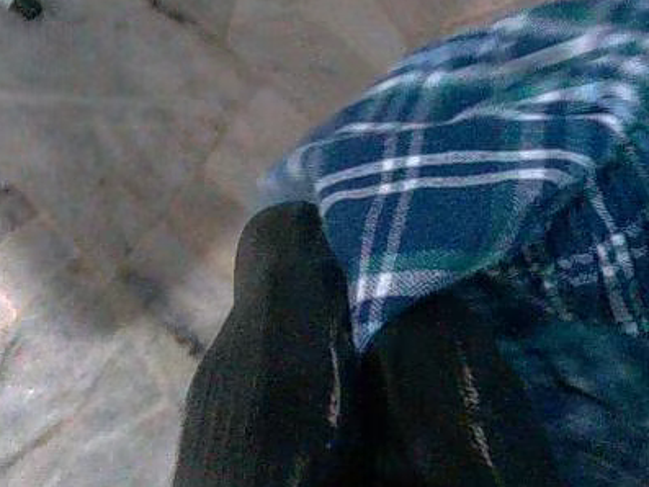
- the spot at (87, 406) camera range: 26 in.
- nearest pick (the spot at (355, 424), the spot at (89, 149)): The spot at (355, 424).
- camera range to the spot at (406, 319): 3 in.
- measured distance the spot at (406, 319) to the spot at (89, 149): 29 in.
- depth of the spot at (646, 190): 3 in.
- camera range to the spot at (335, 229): 3 in.
